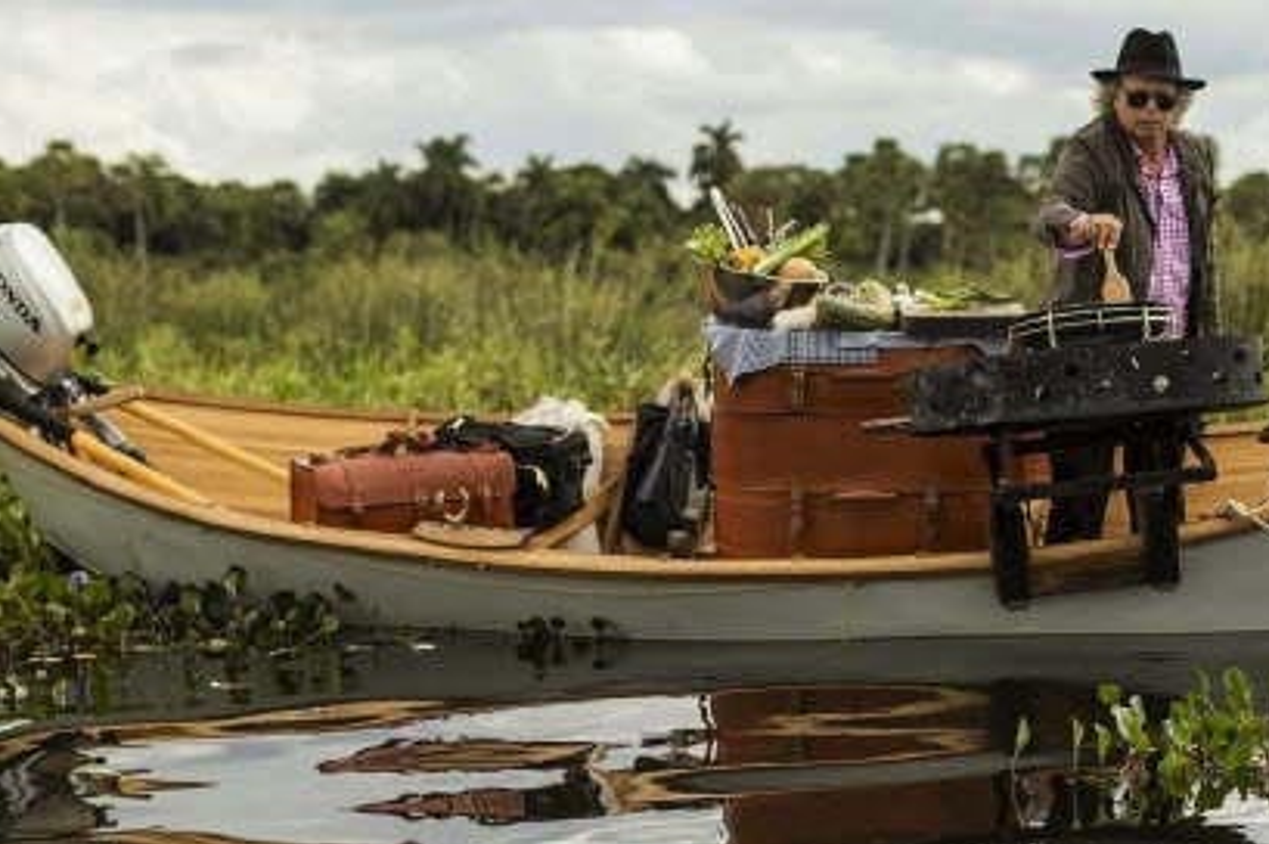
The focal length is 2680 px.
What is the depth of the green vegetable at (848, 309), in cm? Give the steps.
Edges: (813, 308), (892, 304)
Actual span ≈ 26.5 cm
Span in pixels = sqrt((892 - 813)^2 + (308 - 304)^2) = 79 px
Depth = focal length * actual span / span in pixels = 2680 * 26.5 / 79 = 899.0 cm
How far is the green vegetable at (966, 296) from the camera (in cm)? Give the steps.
Edges: (914, 300), (1017, 300)
Actual span ≈ 35.8 cm
Span in pixels = 1017 - 914 = 103 px
Depth = focal length * actual span / span in pixels = 2680 * 35.8 / 103 = 931.5 cm
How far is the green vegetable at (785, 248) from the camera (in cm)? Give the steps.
Edges: (750, 268), (827, 243)
Actual span ≈ 28.2 cm
Span in pixels = sqrt((827 - 750)^2 + (268 - 243)^2) = 81 px
Depth = focal length * actual span / span in pixels = 2680 * 28.2 / 81 = 933.0 cm
